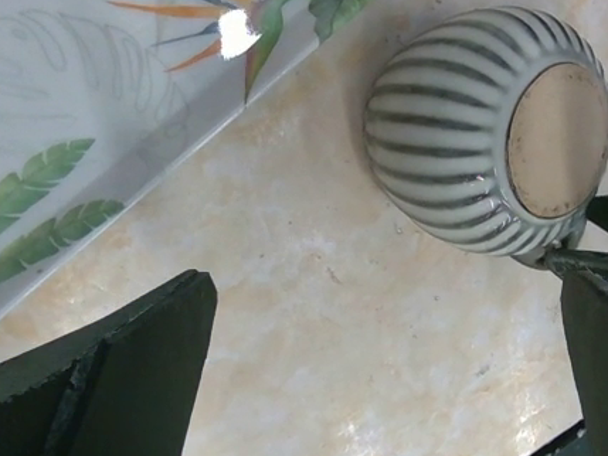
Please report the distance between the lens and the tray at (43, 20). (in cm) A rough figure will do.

20 centimeters.

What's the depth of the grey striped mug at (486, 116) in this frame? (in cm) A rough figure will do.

22 centimeters.

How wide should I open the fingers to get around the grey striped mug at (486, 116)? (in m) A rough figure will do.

0.10 meters.

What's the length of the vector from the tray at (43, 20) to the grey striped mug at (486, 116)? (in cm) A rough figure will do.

15 centimeters.

